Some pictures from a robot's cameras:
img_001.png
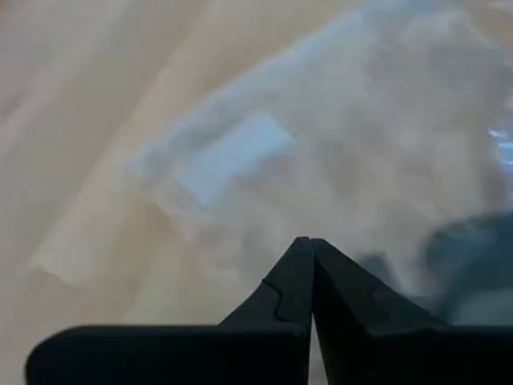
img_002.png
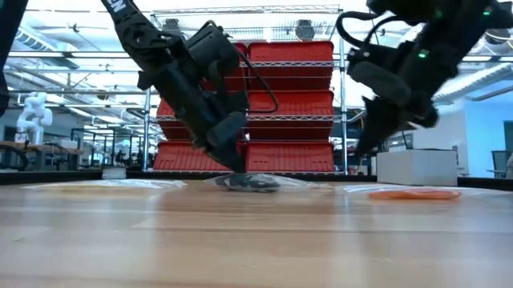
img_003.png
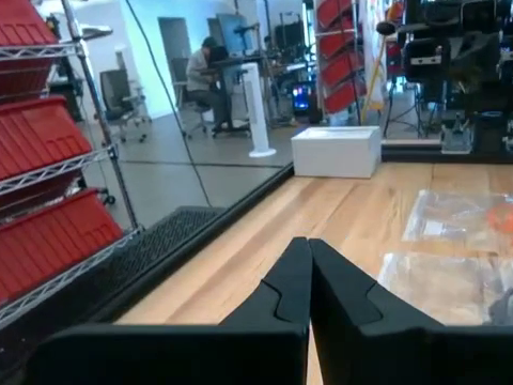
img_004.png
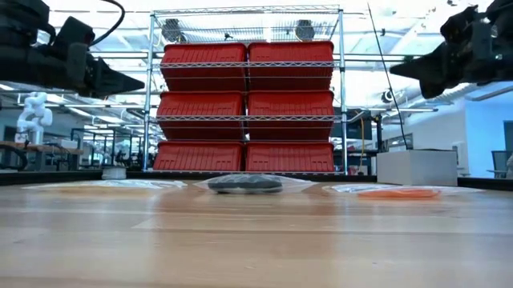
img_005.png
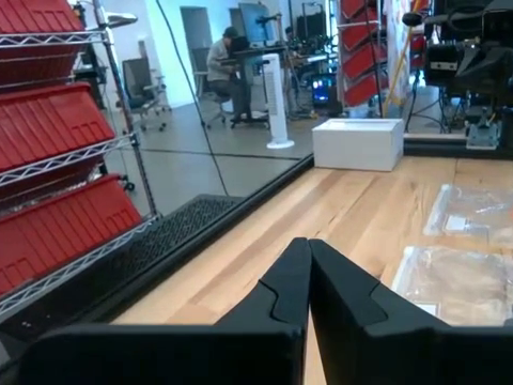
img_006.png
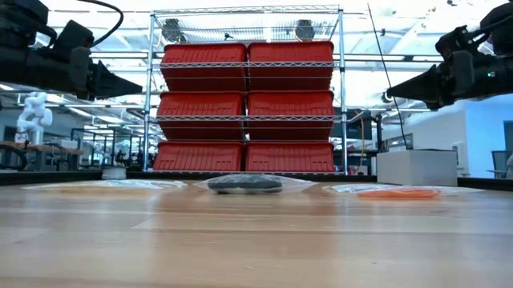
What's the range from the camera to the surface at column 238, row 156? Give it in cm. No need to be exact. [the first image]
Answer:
15 cm.
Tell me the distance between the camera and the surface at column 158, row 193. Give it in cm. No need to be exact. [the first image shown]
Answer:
14 cm.
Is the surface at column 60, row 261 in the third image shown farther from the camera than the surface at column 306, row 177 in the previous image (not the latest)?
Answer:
Yes.
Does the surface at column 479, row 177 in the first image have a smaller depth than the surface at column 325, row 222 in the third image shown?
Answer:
Yes.
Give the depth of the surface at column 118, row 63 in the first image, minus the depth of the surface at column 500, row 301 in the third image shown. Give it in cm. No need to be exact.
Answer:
-13 cm.
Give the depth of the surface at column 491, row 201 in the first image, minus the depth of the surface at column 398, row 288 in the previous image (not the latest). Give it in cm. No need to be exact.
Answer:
-21 cm.
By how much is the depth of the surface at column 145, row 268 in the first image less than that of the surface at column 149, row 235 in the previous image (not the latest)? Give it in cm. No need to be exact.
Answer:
73 cm.
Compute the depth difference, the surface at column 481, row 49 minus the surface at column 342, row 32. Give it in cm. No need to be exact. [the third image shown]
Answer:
-308 cm.
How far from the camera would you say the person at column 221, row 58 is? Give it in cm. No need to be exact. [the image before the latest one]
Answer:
428 cm.
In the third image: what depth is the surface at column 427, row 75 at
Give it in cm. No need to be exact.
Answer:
52 cm.
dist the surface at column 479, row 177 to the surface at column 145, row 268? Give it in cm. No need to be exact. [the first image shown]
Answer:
14 cm.
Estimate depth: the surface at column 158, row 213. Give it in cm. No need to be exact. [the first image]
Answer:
14 cm.
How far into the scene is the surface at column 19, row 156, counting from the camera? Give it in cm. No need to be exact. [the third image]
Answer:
104 cm.
